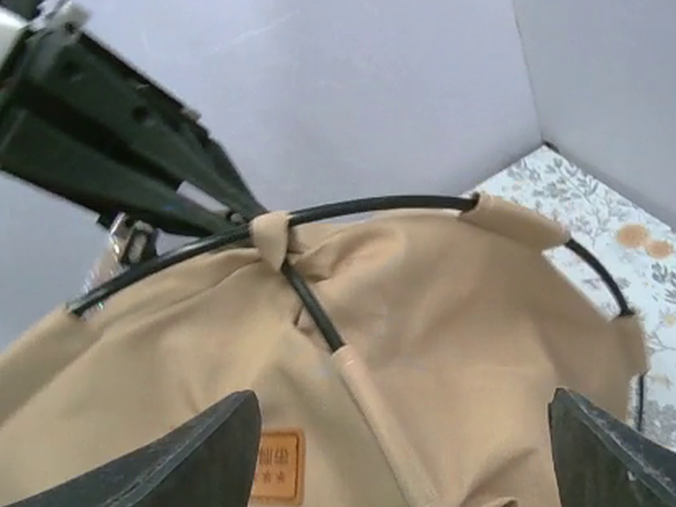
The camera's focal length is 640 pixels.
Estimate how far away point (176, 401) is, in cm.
27.6
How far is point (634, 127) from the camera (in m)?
0.739
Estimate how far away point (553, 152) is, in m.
0.922
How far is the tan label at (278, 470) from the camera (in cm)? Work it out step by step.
Physical size: about 3.0 cm
Edge pixels: (276, 504), (282, 430)
Apparent size = sqrt((282 - 276)^2 + (504 - 430)^2) = 74 px
Depth = focal length * physical size / apparent size = 640 * 3.0 / 74 = 25.9 cm
